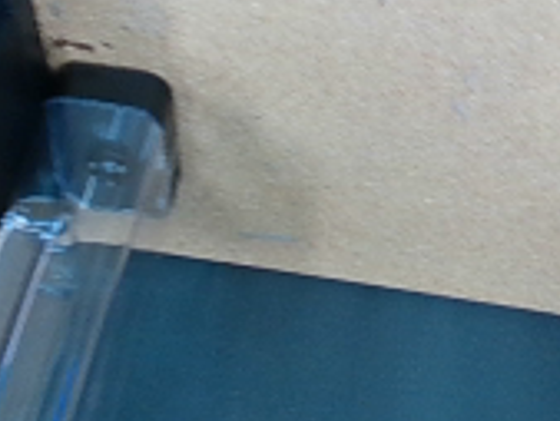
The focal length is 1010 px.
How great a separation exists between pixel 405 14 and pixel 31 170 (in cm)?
24.1

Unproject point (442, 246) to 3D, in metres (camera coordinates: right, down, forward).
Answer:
(0.115, 0.026, 0.725)

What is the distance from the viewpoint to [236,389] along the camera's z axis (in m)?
0.741

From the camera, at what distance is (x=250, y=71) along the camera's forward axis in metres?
0.606

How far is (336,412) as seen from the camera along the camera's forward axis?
73.2 cm

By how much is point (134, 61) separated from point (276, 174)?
0.131 metres

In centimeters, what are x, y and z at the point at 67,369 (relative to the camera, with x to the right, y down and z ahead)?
(-10.8, 8.1, 51.4)

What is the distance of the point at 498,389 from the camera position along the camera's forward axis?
0.743 meters

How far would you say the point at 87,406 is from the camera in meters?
0.532

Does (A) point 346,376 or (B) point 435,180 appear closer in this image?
(B) point 435,180

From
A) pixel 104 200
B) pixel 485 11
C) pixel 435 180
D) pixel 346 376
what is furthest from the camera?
pixel 346 376

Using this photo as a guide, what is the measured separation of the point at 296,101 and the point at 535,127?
0.142m

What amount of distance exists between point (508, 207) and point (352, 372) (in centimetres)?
17.2

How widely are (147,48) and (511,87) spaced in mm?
215

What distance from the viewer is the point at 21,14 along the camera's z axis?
22.46 inches

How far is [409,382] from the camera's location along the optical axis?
745 mm

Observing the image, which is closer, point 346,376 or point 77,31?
point 77,31

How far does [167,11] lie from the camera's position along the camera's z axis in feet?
1.890

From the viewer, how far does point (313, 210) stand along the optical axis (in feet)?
2.344

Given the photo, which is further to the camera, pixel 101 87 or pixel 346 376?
pixel 346 376

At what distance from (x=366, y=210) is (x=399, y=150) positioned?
0.072 meters

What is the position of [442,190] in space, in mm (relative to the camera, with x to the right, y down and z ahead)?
(106, -13, 670)

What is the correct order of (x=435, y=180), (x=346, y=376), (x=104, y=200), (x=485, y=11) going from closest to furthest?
(x=485, y=11)
(x=104, y=200)
(x=435, y=180)
(x=346, y=376)
